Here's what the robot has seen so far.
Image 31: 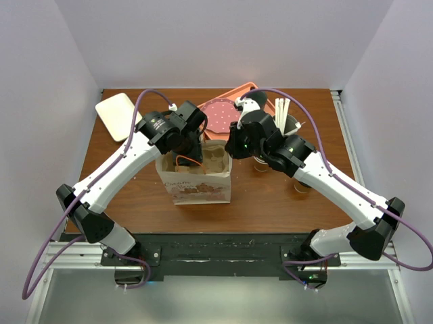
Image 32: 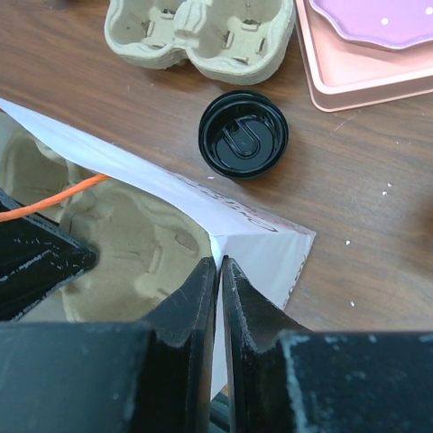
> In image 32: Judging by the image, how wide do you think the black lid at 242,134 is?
about 90 millimetres
